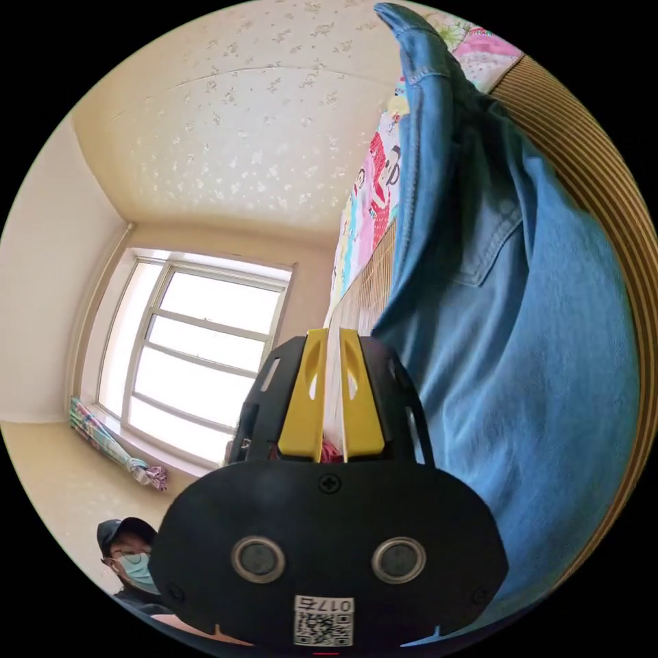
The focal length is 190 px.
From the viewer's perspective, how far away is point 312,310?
140.2 centimetres

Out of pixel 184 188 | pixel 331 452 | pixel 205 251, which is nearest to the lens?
pixel 331 452

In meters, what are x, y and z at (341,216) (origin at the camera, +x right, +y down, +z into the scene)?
(0.083, -0.784, 1.125)

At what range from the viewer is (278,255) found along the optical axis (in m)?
1.422

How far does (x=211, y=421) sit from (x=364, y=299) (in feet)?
4.899

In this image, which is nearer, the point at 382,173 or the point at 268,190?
the point at 382,173

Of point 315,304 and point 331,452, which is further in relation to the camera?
point 315,304

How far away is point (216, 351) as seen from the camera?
1391 mm

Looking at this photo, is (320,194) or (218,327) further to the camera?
(218,327)

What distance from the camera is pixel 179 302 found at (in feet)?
4.661

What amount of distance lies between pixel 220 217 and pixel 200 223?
26.0cm

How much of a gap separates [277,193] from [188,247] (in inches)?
37.54

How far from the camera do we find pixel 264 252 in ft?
4.622

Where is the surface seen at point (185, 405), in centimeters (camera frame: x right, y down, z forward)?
(-116.7, 56.7, 124.5)

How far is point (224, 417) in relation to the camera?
4.256ft

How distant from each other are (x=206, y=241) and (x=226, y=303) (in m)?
0.589

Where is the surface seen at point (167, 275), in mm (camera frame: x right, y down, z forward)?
(-1571, -578, 1425)

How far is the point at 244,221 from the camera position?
1.288 metres

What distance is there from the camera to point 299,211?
115.2cm

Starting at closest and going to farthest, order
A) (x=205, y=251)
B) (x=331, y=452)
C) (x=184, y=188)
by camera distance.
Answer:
(x=331, y=452) → (x=184, y=188) → (x=205, y=251)

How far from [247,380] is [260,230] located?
3.963ft

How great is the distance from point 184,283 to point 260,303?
2.673ft

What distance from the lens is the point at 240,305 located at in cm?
151.4
